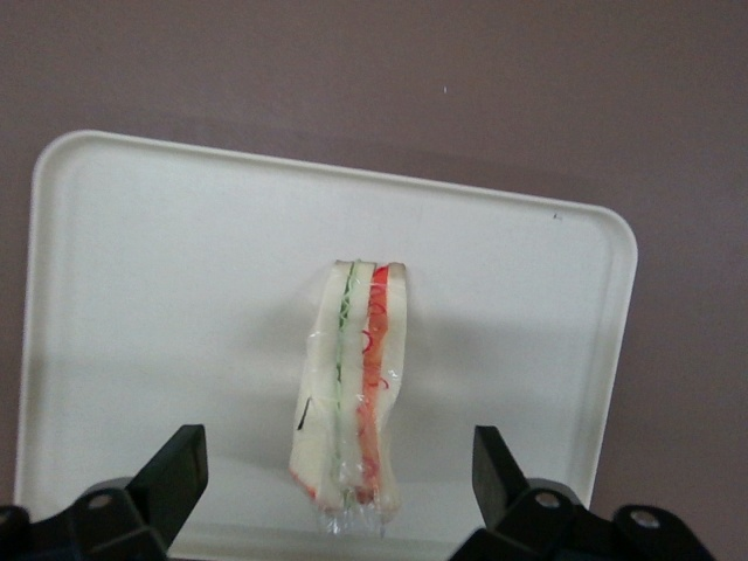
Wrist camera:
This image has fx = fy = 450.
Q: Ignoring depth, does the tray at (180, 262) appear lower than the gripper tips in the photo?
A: no
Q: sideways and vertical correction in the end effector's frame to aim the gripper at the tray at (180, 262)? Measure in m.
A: left by 0.110 metres / up by 0.047 metres
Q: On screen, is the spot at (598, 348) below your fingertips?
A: no
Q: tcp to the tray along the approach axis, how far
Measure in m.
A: 0.129 metres
